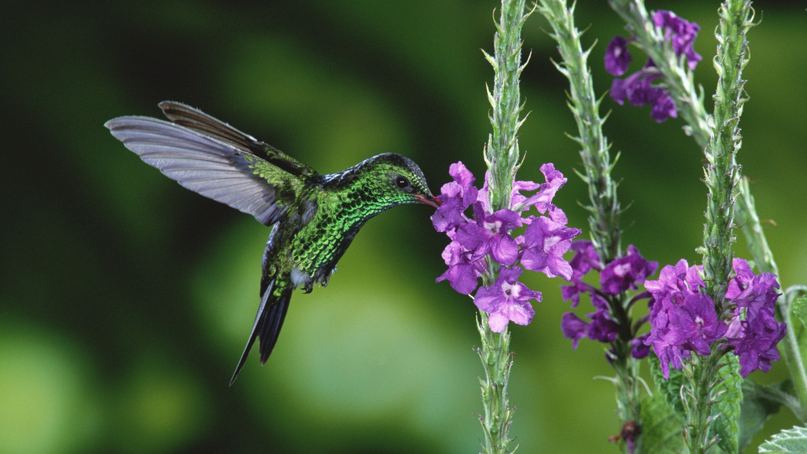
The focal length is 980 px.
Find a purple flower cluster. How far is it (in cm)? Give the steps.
Pixel: (501, 241)
Edges: (486, 174), (519, 324)
Size in pixels = sqrt((519 - 486)^2 + (324 - 174)^2) = 154 px
Real size ≈ 3.7 cm
Depth = focal length * real size / size in pixels = 980 * 3.7 / 154 = 23.5 cm
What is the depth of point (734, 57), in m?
0.241
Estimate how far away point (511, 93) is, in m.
0.230
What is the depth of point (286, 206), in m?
0.289
